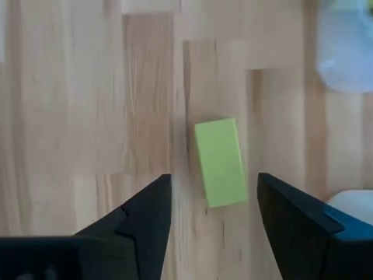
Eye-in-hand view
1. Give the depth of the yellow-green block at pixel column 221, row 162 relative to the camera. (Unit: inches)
I'd estimate 7.1 in.
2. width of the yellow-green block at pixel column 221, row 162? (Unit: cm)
I'd say 2.9 cm.
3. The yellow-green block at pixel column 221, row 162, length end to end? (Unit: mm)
Estimated 61 mm.
